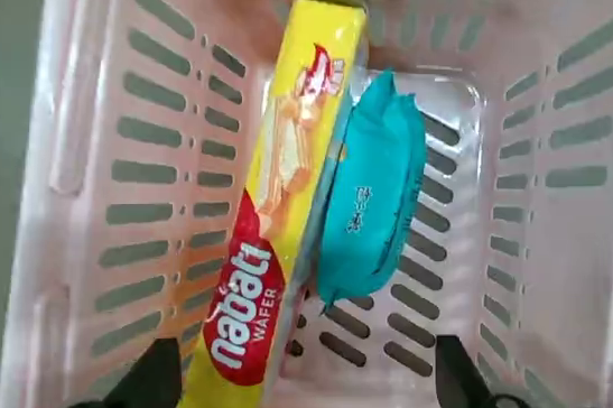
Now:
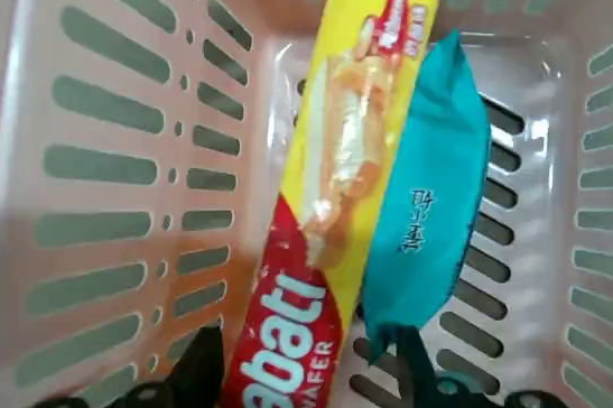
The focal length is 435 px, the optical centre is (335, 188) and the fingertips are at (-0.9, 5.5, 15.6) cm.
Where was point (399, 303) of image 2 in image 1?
[340, 270]
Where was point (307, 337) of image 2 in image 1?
[258, 284]
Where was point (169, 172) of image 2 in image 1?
[185, 174]
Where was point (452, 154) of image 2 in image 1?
[384, 159]
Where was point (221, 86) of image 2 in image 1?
[221, 108]
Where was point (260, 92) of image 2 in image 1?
[253, 108]
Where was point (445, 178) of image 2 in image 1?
[380, 178]
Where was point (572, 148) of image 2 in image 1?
[492, 158]
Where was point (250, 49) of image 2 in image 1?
[244, 76]
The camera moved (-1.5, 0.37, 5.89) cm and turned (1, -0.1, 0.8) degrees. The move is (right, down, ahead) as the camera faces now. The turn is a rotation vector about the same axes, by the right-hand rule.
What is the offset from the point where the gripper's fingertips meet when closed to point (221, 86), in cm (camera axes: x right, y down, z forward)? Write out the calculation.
In image 1: (221, 108)
Lens distortion: small
Without the rotation = (221, 108) rotated by (-1, 0.1, -0.8) degrees = (221, 117)
Shift in y = 117 - 86 = 31 px
Pixels from centre = 117 - 188 = -71 px
Depth = (focal length * move down - pixels from centre * move ahead) / shift = (435 * 0.37 - (-71) * 5.89) / 31 = (160.95 - (-418.19)) / 31 = 579.14 / 31 = 18.7 cm
Right of the camera = (x - centre x) * depth / focal length = (221 - 335) * 18.7 / 435 = -4.9 cm
Down from the camera = (y - centre y) * depth / focal length = (86 - 188) * 18.7 / 435 = -4.4 cm
From the fingertips = (right, down, depth) - fingertips = (-4.9, -4.4, 18.7) - (-0.9, 5.5, 15.6) = (-4.0, -9.9, 3.1) cm
Between the fingers? no
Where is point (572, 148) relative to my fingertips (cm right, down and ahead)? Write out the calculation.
In image 1: (492, 158)
Lens distortion: small
Without the rotation = (492, 158) rotated by (-1, 0.1, -0.8) degrees = (492, 163)
Shift in x = 492 - 572 = -80 px
Pixels from centre = 492 - 335 = 157 px
Depth = (focal length * move right - pixels from centre * move ahead) / shift = (435 * (-1.5) - 157 * 5.89) / (-80) = (-652.5 - 924.73) / (-80) = -1577.23 / (-80) = 19.7 cm
Right of the camera = (x - centre x) * depth / focal length = (572 - 335) * 19.7 / 435 = 10.7 cm
Down from the camera = (y - centre y) * depth / focal length = (148 - 188) * 19.7 / 435 = -1.8 cm
From the fingertips = (right, down, depth) - fingertips = (10.7, -1.8, 19.7) - (-0.9, 5.5, 15.6) = (11.6, -7.3, 4.1) cm
Between the fingers? no
